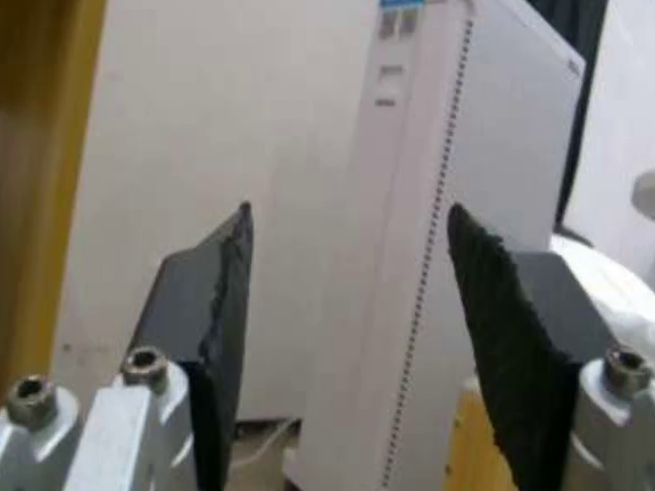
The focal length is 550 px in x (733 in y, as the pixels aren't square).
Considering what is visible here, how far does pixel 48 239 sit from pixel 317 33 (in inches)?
48.67

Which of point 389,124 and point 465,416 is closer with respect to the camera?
point 465,416

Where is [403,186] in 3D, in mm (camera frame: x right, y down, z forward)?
(164, -96, 1210)

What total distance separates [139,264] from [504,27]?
958 mm

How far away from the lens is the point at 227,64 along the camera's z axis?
146.9 centimetres

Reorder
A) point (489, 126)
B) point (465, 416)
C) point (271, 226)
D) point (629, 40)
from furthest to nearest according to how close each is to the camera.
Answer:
point (629, 40)
point (271, 226)
point (489, 126)
point (465, 416)

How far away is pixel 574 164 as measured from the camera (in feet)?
9.51

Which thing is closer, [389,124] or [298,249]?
[389,124]

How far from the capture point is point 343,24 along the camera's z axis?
1722 millimetres

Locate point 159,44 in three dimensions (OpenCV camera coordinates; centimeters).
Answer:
(-40.9, -36.8, 133.6)

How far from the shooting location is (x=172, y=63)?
1.36 meters

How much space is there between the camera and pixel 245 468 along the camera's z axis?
148.5cm

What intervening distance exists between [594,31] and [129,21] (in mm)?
2444

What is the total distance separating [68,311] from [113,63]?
17.71 inches

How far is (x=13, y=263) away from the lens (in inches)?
23.21

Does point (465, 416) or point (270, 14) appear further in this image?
point (270, 14)

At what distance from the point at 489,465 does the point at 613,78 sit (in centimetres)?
276.9

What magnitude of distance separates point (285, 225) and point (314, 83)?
1.093 ft

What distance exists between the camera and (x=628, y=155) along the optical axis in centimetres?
338.8

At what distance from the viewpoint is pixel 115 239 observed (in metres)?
1.33

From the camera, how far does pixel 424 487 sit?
127.4 cm

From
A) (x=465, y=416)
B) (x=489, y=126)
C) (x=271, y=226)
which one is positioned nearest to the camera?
(x=465, y=416)

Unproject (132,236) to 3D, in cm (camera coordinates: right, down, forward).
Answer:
(-48.5, -1.6, 135.7)
